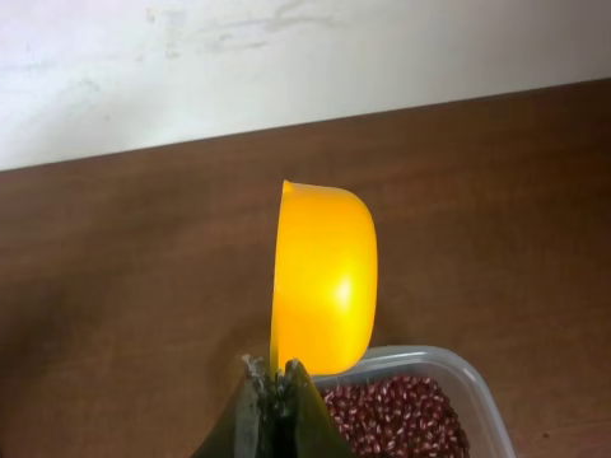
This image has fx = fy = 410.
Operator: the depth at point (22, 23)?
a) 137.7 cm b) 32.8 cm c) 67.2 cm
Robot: b
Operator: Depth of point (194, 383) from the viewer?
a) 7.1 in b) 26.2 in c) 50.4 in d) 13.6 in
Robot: d
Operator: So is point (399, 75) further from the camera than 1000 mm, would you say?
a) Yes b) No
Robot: b
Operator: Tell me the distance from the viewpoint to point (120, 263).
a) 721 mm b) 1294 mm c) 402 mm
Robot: c
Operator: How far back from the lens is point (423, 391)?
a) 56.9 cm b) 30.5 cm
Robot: b
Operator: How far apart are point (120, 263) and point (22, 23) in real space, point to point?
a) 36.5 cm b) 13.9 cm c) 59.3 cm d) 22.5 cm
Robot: d
